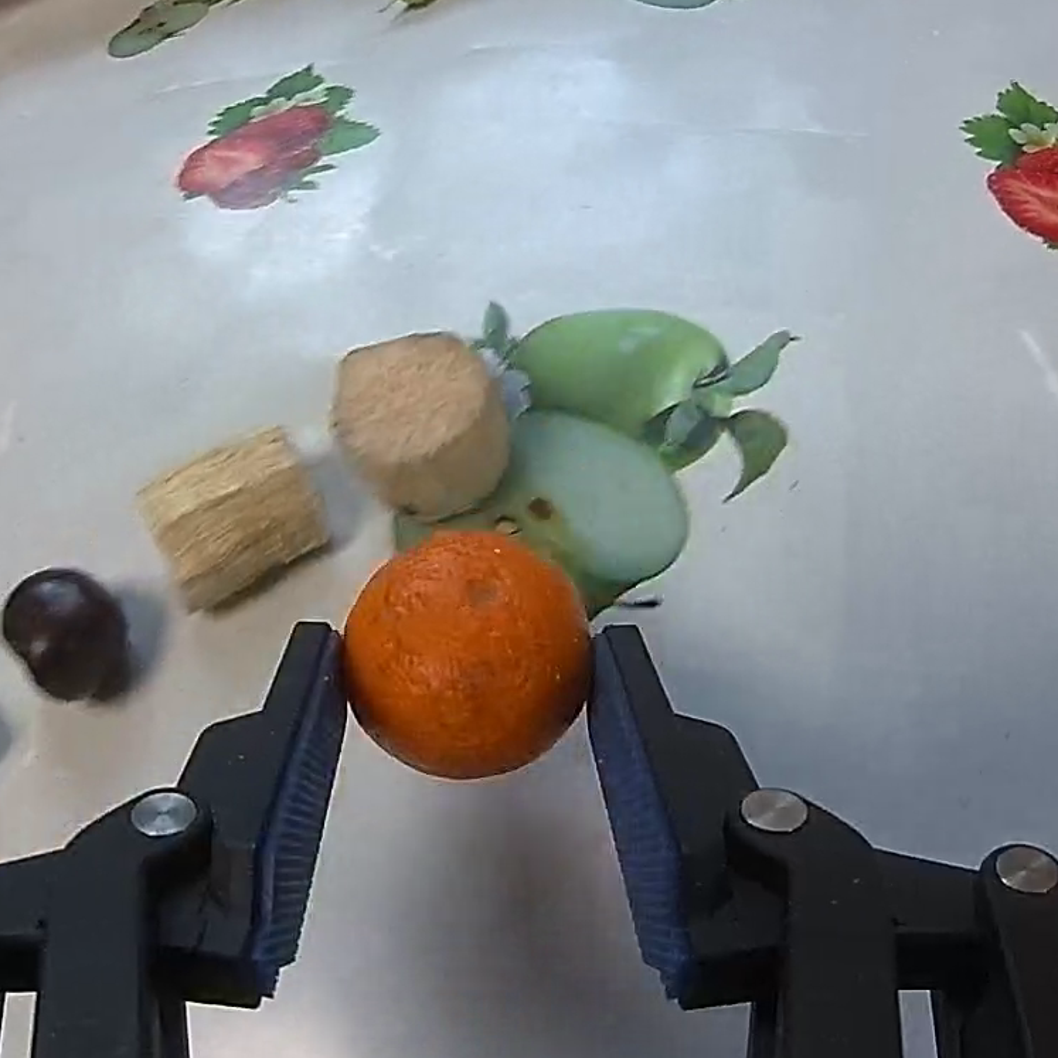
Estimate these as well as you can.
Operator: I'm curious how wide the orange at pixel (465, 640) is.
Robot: 33 millimetres
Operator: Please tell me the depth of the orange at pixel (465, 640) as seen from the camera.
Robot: 109 millimetres
